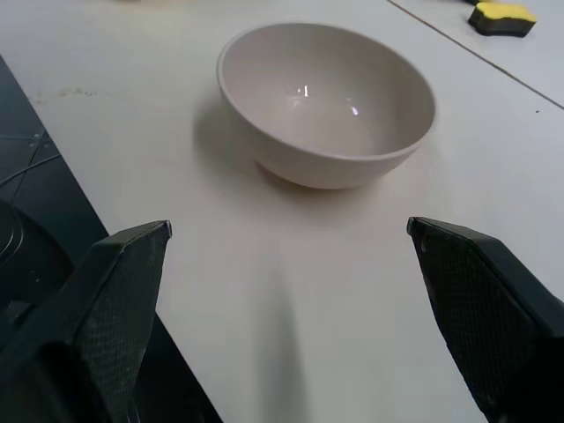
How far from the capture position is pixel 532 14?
1.395 feet

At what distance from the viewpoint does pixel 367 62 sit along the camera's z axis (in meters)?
0.245

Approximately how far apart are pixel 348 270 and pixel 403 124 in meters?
0.110

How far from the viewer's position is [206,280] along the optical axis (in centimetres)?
18.3

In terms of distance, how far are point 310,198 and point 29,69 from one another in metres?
0.249

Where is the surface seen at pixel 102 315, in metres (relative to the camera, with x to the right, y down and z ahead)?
(-0.031, 0.018, 0.062)

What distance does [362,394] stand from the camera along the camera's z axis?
157mm

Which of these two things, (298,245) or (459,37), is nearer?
(298,245)

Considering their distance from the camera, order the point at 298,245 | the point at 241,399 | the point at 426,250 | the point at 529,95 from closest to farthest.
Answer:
the point at 426,250 → the point at 241,399 → the point at 298,245 → the point at 529,95

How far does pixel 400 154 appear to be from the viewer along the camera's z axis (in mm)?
186

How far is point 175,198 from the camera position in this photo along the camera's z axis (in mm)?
212

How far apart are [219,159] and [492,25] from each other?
15.25 inches

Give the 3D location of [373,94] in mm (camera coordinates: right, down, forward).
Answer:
(69, -84, 249)

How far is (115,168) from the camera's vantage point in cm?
22.2

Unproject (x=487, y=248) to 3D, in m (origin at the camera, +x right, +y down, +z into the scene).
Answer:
(0.043, 0.008, 0.071)

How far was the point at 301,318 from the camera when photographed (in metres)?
0.176

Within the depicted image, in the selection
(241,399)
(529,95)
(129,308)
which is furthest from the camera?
(529,95)

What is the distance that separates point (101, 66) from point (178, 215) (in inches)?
6.73

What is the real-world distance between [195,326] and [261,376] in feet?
0.130

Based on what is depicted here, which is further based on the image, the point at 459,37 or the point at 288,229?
the point at 459,37

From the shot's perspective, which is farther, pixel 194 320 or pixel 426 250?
pixel 194 320

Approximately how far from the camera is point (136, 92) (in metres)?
0.268

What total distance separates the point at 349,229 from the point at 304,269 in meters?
0.040
